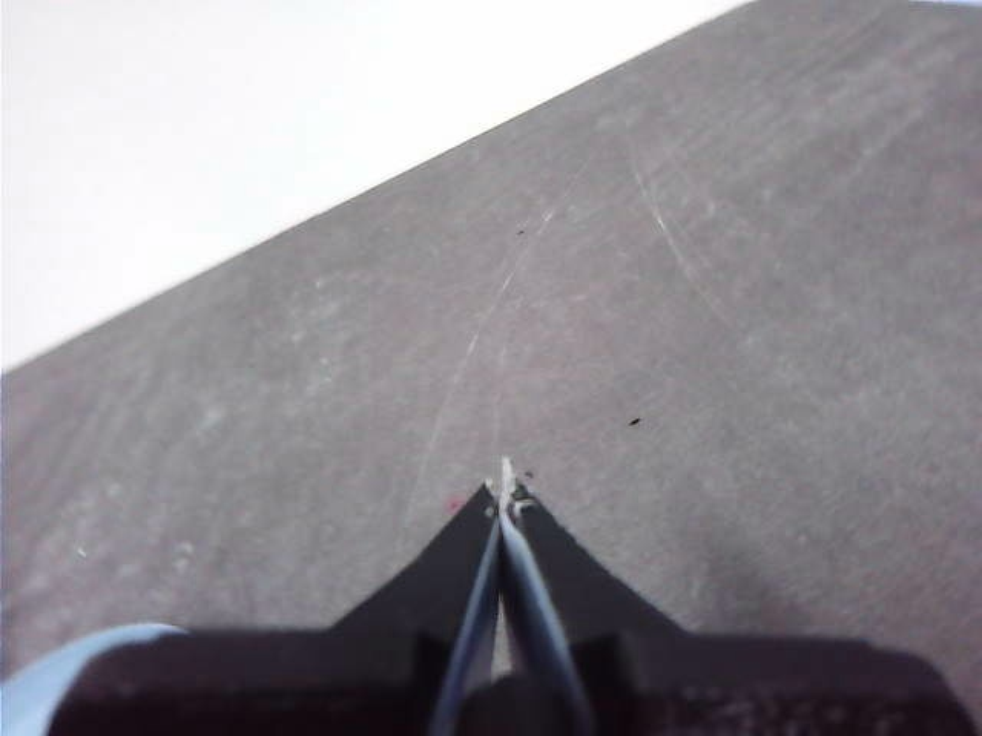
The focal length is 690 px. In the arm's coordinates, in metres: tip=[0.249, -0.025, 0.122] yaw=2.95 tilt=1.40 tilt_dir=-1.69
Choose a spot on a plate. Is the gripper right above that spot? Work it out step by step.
Plate: at (62, 666)
Spot straight below the gripper: below the image
Error right in the image ≈ -0.243 m
Error up in the image ≈ 0.085 m
Image right, in the arm's axes = (cos(yaw), sin(yaw)) = (cos(2.95), sin(2.95)) = (-0.982, 0.190)
Image up, in the arm's axes = (-sin(yaw), cos(yaw)) = (-0.190, -0.982)
Move = error right × image right + error up × image up = -0.243 × (-0.982, 0.190) + 0.085 × (-0.190, -0.982) = (0.222, -0.130) m
Goal = tip + move = (0.249, -0.025) + (0.222, -0.130) = (0.471, -0.155) m
Length of the move = √(0.222² + (-0.130)²) = 0.257 m
Lined up (within 0.02 m)? 0.257 ≥ 0.02, so no
